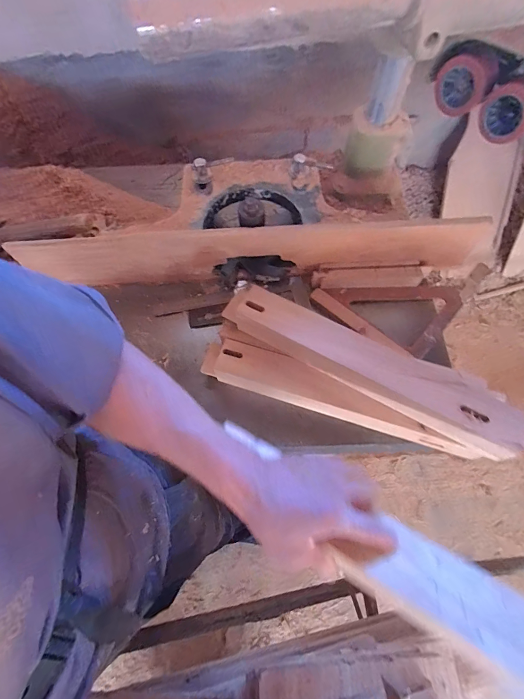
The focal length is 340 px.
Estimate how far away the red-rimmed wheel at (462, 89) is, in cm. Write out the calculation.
Endpoints: (433, 81), (494, 81)
Actual size ~ 15.0 cm
Size in pixels = 494 - 433 = 61 px
Distance = focal length * actual size / size in pixels = 340 * 15.0 / 61 = 83.6 cm
